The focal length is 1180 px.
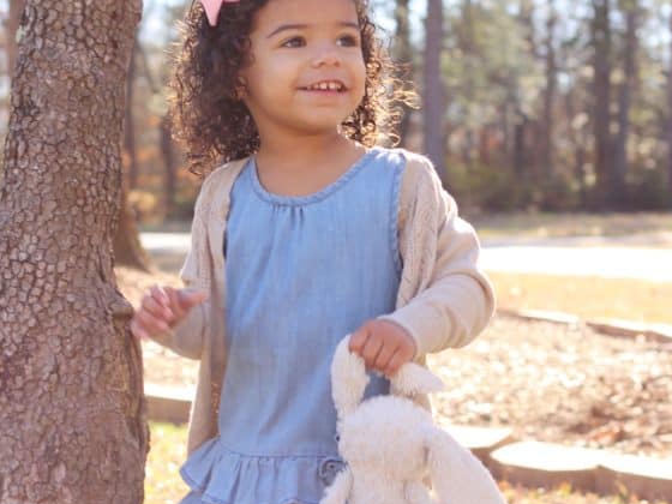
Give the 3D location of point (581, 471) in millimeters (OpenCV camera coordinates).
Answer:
(953, 850, 4561)

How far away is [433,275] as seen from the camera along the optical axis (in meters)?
2.32

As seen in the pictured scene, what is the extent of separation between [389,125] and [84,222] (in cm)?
76

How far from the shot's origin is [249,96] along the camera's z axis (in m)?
2.52

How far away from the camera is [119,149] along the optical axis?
272 cm

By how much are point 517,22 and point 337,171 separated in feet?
99.9

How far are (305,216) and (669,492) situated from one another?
263 centimetres

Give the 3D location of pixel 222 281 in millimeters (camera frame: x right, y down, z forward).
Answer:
(-237, 61, 2472)

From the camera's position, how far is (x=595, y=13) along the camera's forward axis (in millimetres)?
31377

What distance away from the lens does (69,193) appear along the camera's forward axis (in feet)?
8.44

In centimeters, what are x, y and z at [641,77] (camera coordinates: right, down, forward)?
(942, -538, 3638)

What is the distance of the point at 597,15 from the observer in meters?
31.3

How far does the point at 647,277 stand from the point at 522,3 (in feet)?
68.4

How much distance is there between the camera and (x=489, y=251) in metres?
15.0

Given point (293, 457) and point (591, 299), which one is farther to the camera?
point (591, 299)

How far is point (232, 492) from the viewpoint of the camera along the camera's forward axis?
2334mm

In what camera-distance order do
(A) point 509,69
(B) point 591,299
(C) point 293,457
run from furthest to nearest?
(A) point 509,69 → (B) point 591,299 → (C) point 293,457

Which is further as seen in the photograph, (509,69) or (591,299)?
(509,69)

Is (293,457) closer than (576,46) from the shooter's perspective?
Yes

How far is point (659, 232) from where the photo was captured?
64.1 ft

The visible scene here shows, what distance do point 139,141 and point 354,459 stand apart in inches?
1415

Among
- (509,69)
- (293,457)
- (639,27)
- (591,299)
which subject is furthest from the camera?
(639,27)

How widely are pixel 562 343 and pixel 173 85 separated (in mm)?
5274
